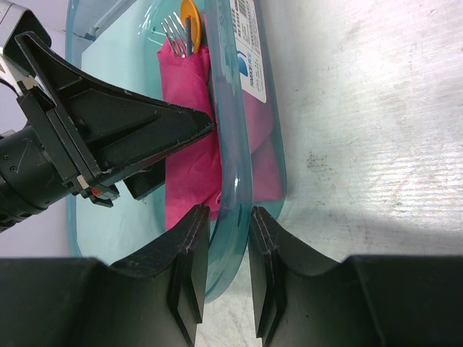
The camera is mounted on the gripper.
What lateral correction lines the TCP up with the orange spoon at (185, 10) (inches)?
Left by 1.7 in.
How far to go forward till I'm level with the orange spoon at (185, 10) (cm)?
22.8 cm.
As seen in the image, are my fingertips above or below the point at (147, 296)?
Above.
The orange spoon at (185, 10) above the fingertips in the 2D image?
Yes.
